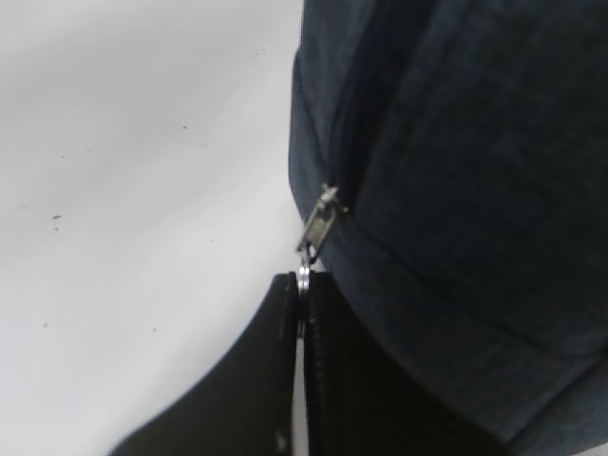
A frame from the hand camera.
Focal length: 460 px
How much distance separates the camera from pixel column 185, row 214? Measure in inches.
7.7
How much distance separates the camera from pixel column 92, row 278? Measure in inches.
7.1
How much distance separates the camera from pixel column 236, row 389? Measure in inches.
2.8
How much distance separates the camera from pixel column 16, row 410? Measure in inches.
6.1
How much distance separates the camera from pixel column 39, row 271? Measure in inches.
7.2
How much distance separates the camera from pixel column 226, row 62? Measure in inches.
10.1
